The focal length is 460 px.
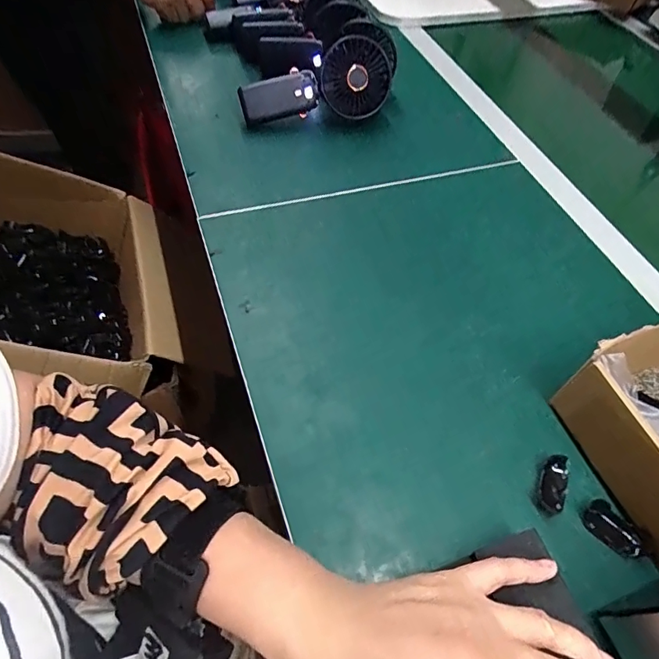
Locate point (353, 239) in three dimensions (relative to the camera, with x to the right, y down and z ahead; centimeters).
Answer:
(2.5, -9.7, 49.6)

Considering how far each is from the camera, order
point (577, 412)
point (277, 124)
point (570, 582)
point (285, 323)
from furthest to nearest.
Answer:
point (277, 124) → point (285, 323) → point (577, 412) → point (570, 582)

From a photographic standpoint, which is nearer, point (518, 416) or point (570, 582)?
point (570, 582)

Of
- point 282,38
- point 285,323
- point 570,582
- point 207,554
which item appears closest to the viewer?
point 207,554

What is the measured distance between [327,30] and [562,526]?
75.4 cm

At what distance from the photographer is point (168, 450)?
0.277 metres

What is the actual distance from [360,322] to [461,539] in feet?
0.661

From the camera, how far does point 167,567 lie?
9.67 inches

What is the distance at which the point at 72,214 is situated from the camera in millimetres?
1067

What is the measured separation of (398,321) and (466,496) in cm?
16.7

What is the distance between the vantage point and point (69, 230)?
109.4cm

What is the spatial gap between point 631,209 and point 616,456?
124.6 cm

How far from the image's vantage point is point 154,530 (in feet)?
0.821

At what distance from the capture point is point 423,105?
67.2 cm

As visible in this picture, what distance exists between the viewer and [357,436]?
36.8cm

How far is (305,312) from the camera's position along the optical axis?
44.3 centimetres

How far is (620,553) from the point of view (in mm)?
326

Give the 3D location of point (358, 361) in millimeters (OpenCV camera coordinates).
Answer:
(26, 29, 414)

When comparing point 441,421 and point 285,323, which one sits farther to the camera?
point 285,323

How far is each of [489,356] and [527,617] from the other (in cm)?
22.2

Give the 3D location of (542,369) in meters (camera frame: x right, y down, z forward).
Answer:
(0.195, 0.037, 0.420)

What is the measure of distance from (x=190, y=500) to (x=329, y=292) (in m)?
0.251
